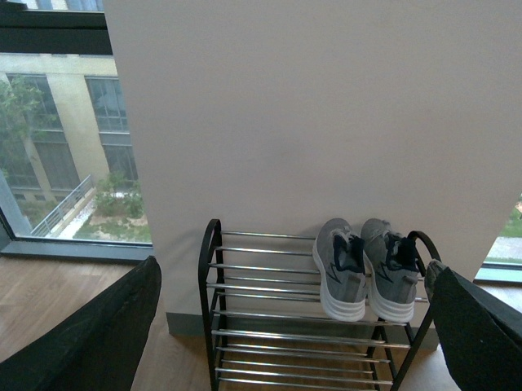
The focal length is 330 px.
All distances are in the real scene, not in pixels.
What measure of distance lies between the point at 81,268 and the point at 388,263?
114.7 cm

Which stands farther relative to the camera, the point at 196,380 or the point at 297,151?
the point at 196,380

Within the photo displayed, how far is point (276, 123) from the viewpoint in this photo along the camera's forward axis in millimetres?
636

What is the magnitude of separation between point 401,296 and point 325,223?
222mm

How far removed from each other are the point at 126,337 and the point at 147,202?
2.318ft

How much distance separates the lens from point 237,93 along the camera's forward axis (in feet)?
2.007

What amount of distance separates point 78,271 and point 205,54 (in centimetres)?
103.0

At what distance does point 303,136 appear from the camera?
25.37 inches

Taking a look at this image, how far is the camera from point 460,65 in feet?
1.853

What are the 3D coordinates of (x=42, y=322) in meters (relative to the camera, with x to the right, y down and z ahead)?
(-0.714, 0.402, 1.056)

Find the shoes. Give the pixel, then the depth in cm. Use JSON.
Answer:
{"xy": [342, 273], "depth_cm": 56.8}

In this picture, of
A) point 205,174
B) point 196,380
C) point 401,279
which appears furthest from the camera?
point 196,380

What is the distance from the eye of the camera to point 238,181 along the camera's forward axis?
0.705m

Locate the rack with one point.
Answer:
(213, 309)

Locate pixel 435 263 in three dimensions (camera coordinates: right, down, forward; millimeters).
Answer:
(53, 19, 97)

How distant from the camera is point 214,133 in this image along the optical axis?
25.76 inches

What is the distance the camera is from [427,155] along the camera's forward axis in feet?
2.119

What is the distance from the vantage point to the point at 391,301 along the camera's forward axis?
0.567 meters
